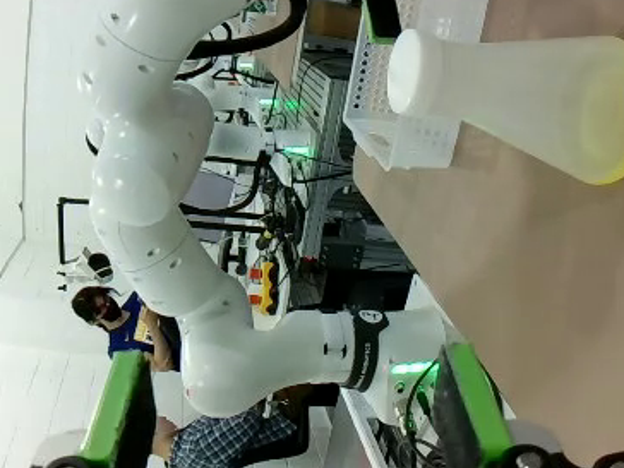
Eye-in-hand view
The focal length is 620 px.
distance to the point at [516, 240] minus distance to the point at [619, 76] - 19.5 cm
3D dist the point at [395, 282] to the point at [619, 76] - 218.3 cm
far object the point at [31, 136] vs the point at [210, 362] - the point at [31, 136]
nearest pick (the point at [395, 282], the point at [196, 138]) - the point at [196, 138]
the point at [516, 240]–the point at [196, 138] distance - 30.9 cm
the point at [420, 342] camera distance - 90.0 cm
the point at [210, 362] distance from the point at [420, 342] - 31.5 cm
